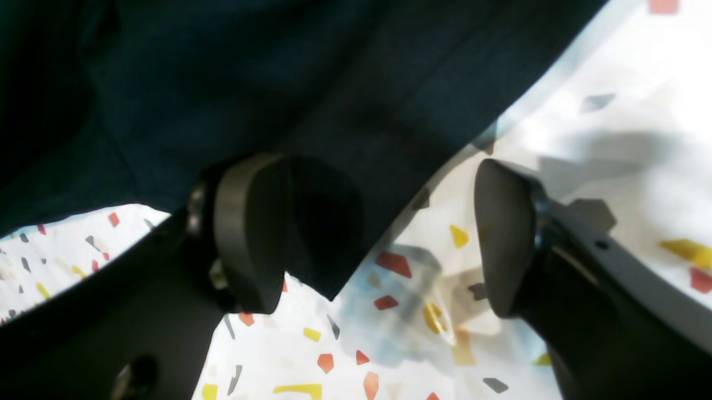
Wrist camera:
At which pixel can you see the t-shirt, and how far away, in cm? (x=219, y=76), 14.2 centimeters
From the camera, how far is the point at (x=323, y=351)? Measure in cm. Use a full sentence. The distance from the camera to the point at (x=323, y=351) is 15.9 centimeters.
